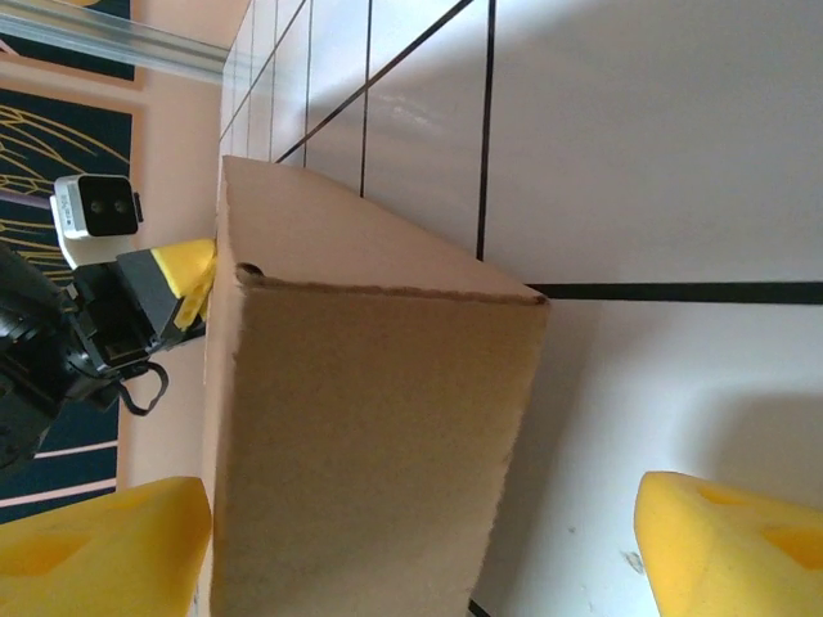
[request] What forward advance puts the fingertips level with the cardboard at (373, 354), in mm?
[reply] 8 mm.
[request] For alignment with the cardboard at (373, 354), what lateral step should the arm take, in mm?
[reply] Left 9 mm.
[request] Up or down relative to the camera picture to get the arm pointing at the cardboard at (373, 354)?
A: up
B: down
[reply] A
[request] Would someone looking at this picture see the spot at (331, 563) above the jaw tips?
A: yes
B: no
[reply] B
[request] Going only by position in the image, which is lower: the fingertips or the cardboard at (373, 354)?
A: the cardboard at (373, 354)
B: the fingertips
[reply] B
